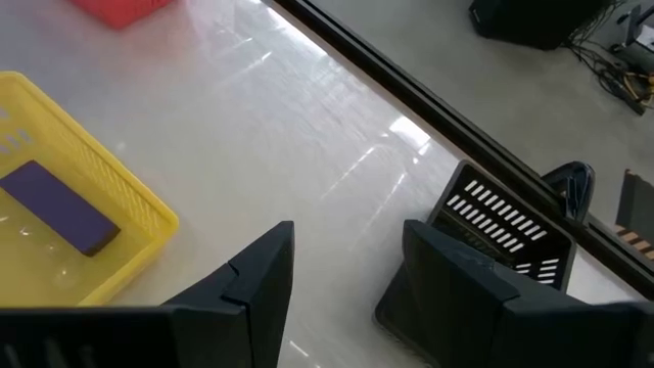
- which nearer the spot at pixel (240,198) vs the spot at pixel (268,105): spot at pixel (240,198)
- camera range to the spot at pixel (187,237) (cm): 25
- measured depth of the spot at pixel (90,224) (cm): 22
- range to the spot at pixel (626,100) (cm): 243
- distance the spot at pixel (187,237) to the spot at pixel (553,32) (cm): 297
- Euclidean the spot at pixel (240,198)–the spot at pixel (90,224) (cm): 10
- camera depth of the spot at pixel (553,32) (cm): 237
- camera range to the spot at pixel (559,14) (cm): 225
